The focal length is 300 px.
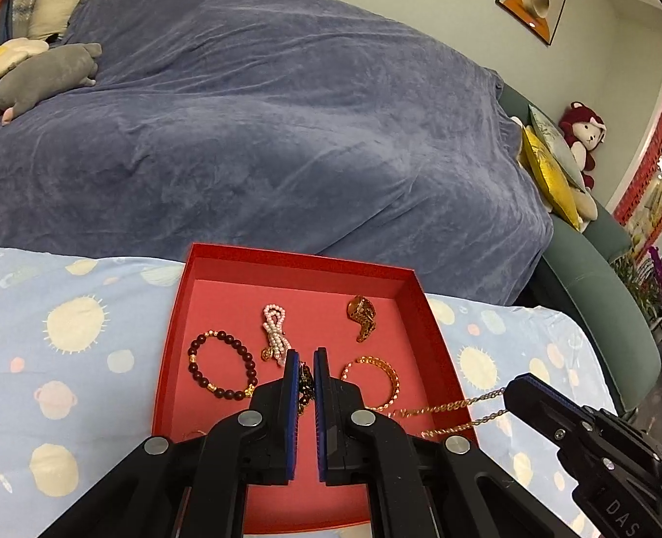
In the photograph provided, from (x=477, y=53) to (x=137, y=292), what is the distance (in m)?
1.769

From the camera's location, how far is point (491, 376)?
32.4cm

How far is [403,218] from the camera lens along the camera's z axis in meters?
0.790

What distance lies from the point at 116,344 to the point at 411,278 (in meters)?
0.306

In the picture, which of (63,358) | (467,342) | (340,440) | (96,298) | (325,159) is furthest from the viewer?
(325,159)

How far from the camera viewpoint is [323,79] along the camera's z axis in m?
0.884

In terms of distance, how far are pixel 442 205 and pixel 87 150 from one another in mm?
937

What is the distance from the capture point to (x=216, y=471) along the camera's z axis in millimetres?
53

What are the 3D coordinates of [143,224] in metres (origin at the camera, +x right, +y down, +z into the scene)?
(-0.460, -0.117, 0.638)

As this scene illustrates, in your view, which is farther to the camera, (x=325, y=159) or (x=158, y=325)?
(x=325, y=159)

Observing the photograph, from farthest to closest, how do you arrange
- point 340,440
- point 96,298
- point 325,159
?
1. point 325,159
2. point 96,298
3. point 340,440

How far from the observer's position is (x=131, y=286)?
25.2 cm

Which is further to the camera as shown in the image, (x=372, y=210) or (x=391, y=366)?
(x=372, y=210)

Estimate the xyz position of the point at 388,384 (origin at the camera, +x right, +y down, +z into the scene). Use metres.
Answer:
(0.056, 0.109, 0.271)

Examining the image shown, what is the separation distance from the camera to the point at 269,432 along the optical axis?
0.072 meters

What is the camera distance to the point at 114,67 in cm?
71.8

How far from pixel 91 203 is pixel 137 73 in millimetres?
541

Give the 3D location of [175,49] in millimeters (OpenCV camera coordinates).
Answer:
(-514, -772, 736)

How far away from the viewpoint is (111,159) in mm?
535

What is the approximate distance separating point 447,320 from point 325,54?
971 mm

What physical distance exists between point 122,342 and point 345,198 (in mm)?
604

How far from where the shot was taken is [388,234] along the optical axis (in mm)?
798

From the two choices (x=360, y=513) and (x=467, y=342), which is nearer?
(x=360, y=513)
